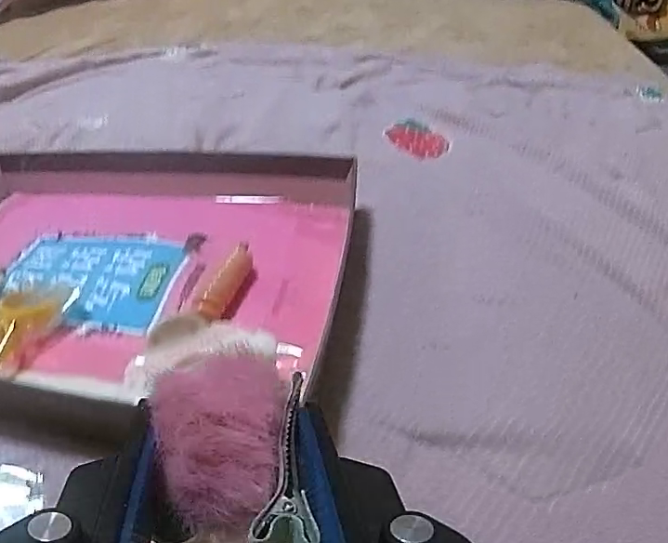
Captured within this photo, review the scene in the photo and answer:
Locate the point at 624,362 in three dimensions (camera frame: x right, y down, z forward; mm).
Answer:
(158, 47, 275)

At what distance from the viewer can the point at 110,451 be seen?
0.768 ft

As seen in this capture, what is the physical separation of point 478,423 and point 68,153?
35.9 centimetres

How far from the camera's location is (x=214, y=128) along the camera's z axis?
49.5cm

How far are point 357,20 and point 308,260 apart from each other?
24.94 inches

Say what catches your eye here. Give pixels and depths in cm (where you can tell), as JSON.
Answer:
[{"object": "pink fluffy hair clip", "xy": [216, 448], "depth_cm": 10.8}, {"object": "tray", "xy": [342, 280]}]

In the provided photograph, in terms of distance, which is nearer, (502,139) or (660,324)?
(660,324)

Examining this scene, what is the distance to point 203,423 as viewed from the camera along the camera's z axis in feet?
0.363

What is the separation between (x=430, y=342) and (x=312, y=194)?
157 millimetres

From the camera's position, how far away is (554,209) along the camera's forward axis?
15.15 inches

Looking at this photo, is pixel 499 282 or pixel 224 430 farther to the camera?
pixel 499 282

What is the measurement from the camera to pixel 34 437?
236mm

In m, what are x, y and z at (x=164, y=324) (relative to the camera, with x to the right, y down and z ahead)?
(-0.076, 0.024, 0.251)

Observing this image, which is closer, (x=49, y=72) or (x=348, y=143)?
(x=348, y=143)

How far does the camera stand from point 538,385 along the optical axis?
0.869 feet

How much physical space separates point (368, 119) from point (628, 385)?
1.101 ft

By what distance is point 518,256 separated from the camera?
0.344 m

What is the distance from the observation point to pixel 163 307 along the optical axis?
0.312 meters
